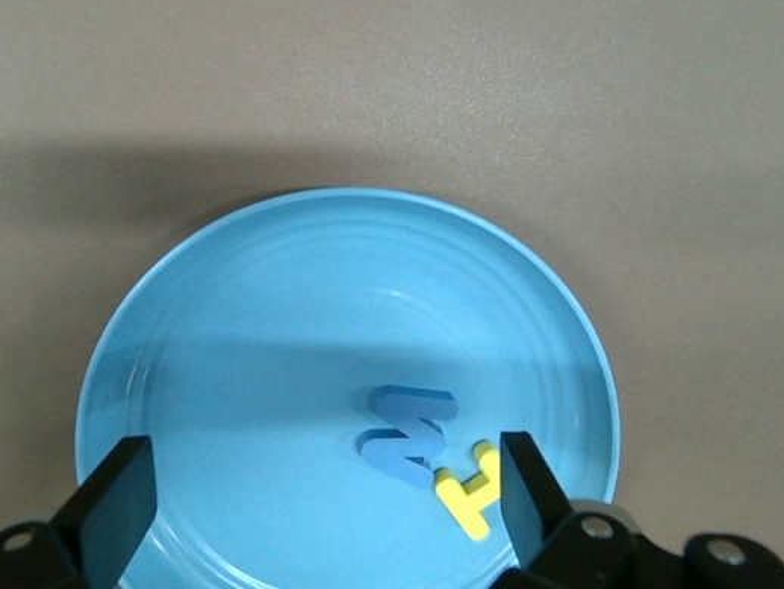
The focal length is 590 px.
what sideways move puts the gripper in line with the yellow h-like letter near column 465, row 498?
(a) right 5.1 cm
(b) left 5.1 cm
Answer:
a
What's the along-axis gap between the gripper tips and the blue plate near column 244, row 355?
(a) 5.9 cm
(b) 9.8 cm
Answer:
a
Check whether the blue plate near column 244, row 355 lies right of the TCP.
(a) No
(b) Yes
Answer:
a
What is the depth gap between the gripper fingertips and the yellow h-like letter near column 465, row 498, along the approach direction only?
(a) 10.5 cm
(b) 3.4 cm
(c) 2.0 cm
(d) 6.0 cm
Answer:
d
